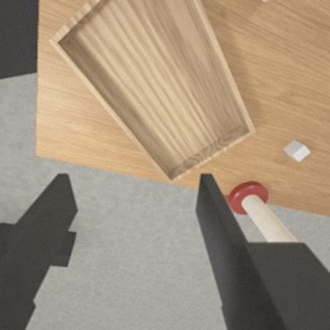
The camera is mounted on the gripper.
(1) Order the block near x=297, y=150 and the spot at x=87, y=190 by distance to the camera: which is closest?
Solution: The block near x=297, y=150.
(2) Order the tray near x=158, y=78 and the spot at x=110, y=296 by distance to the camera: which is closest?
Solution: The tray near x=158, y=78.
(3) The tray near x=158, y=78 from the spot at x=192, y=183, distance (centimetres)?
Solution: 23.1cm.
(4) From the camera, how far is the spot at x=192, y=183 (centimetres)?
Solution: 42.4cm.
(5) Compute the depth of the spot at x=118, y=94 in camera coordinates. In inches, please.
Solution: 11.8in.
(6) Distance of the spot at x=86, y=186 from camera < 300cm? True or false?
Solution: True.
